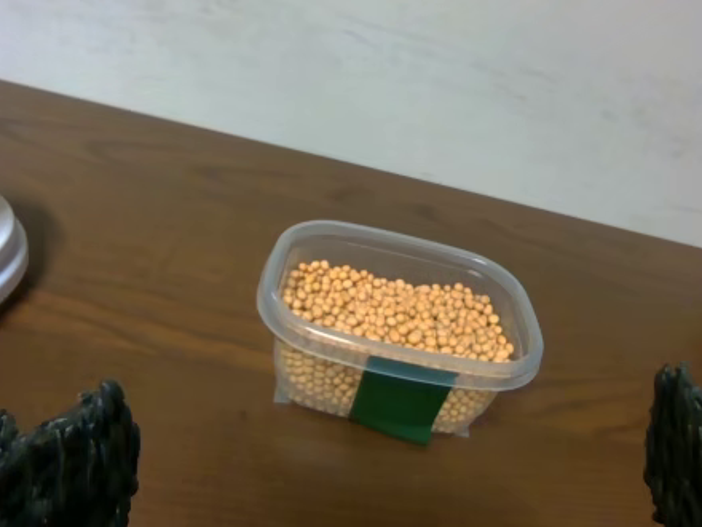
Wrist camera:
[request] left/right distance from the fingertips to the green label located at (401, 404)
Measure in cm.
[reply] right by 1.0
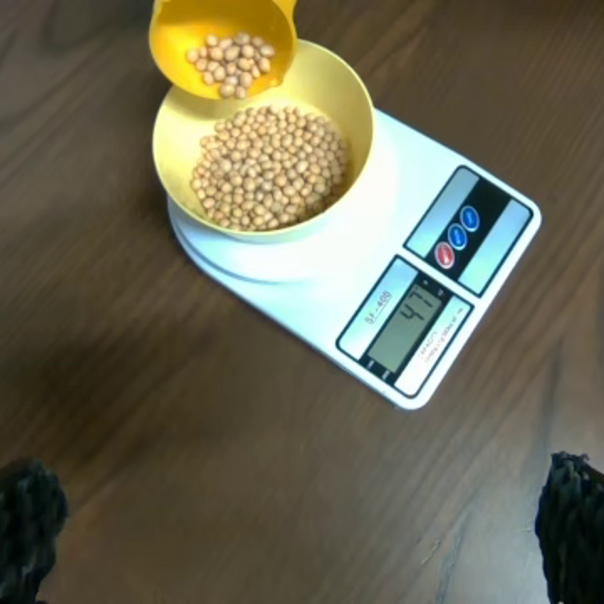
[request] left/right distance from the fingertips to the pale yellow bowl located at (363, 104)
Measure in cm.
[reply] right by 3.2
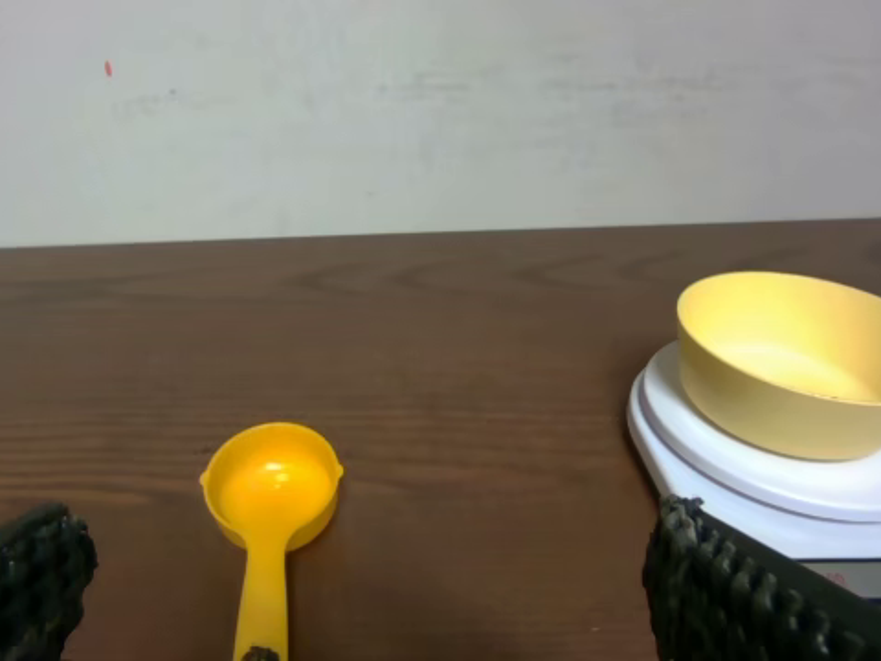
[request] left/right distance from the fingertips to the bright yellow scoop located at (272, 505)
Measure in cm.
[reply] left by 5.0
